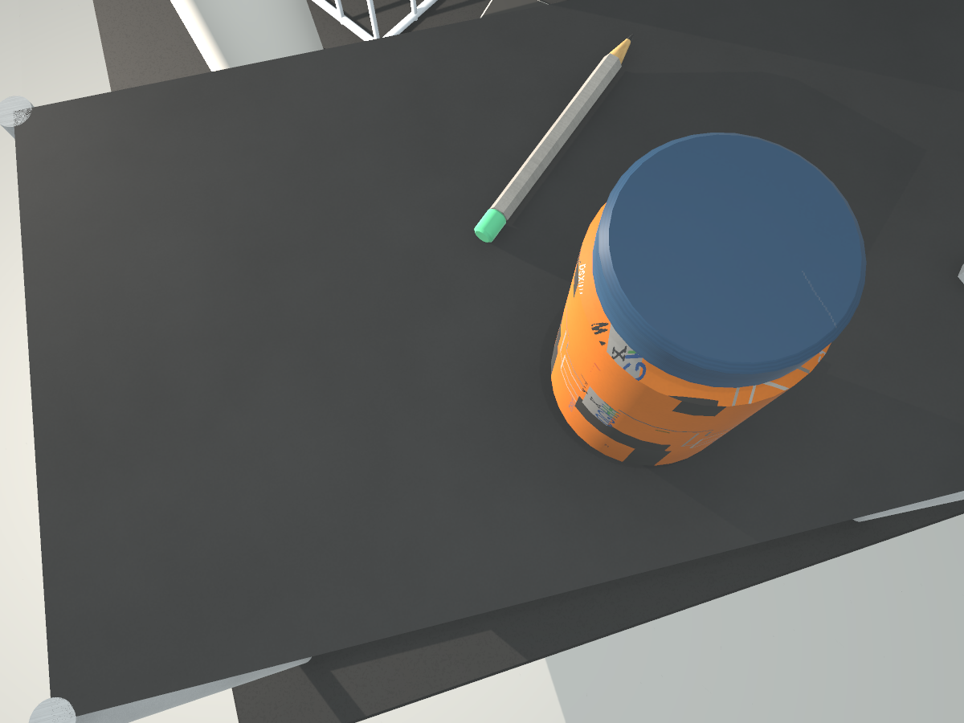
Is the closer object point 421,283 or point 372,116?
point 421,283

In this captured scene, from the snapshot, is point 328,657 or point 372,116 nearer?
point 372,116

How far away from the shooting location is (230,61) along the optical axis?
1.409ft

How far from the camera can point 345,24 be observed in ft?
2.428

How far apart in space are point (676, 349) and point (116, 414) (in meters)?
0.204

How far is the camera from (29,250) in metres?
0.291

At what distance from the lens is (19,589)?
1.232 m

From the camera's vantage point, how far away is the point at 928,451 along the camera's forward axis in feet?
0.873

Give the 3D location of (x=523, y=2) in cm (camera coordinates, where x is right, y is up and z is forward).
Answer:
(4.1, 35.2, 74.5)

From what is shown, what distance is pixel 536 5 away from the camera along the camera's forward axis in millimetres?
744

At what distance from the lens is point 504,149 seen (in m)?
0.304

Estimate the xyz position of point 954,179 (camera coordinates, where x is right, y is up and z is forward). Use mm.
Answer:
(186, 72, 299)

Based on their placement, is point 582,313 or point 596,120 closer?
point 582,313

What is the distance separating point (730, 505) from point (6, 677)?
1.326 metres

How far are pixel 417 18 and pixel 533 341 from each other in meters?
0.579

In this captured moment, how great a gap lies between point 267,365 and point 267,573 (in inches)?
2.89

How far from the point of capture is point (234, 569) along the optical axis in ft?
0.836
